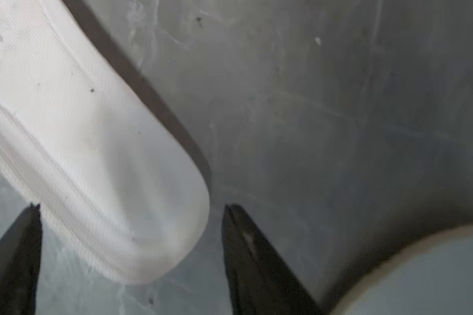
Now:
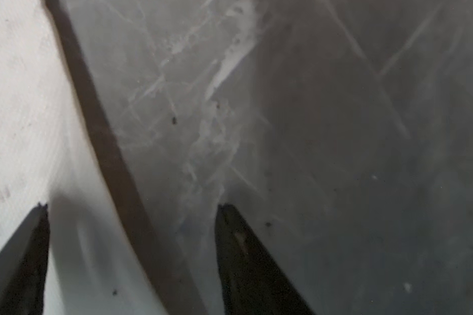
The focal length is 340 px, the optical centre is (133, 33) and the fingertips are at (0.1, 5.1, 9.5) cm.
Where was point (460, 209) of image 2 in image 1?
out of view
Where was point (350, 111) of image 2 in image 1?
out of view
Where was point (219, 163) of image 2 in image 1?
out of view
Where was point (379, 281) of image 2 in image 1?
[294, 41]
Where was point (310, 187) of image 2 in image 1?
out of view
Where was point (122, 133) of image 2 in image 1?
out of view
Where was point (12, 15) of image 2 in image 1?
out of view
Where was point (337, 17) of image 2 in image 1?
out of view
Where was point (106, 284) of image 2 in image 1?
[84, 85]
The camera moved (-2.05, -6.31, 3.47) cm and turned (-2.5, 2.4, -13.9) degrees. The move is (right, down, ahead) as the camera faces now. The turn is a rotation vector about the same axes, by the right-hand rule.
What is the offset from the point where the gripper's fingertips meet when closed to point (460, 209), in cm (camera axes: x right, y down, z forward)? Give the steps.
Same point in image 1: out of view, so can't triangulate
Estimated depth ≈ 10.9 cm
Right of the camera ≈ 10.5 cm
Down from the camera ≈ 5.3 cm
From the fingertips = (right, down, depth) - fingertips = (10.5, 5.3, 10.9) - (0.1, 5.1, 9.5) = (10.4, 0.2, 1.4) cm
If I closed now, would that point be between the fingertips? no
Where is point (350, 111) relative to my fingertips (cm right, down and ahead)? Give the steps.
Same point in image 1: out of view, so can't triangulate
Estimated depth ≈ 10.7 cm
Right of the camera ≈ 6.9 cm
Down from the camera ≈ 2.3 cm
From the fingertips = (right, down, depth) - fingertips = (6.9, 2.3, 10.7) - (0.1, 5.1, 9.5) = (6.8, -2.8, 1.2) cm
If I closed now, would that point be between the fingertips? no
